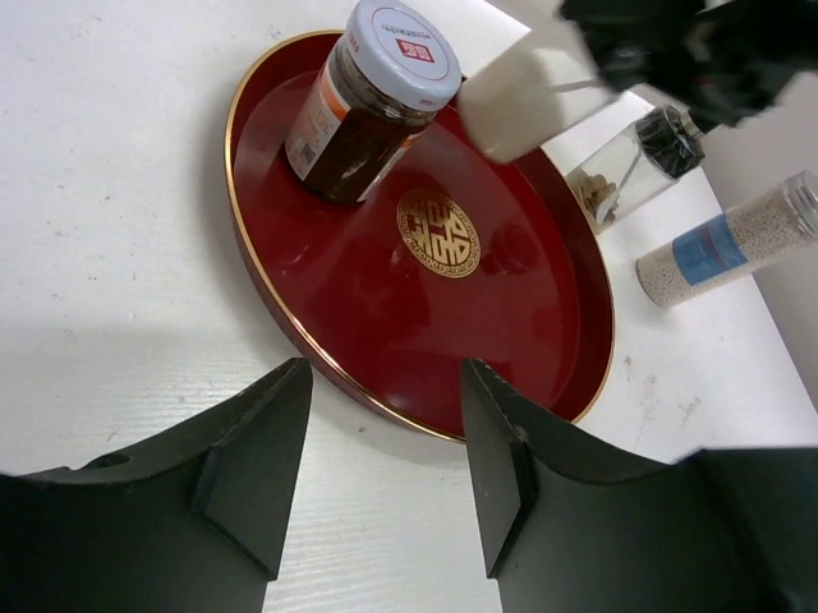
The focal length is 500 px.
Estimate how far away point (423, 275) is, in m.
0.32
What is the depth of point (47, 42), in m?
0.24
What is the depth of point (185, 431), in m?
0.09
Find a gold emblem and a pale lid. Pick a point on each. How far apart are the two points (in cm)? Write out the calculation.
Gold emblem: pixel (439, 233), depth ≈ 34.2 cm
Pale lid: pixel (396, 47), depth ≈ 23.0 cm
Gap in the image plane ≈ 7.4 cm
Depth gap = 34.2 − 23.0 = 11.2 cm
Straight-line distance = √(gap in the image plane² + depth gap²) = √(7.4² + 11.2²) = 13.4 cm
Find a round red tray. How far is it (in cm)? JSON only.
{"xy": [467, 258], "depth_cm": 34.7}
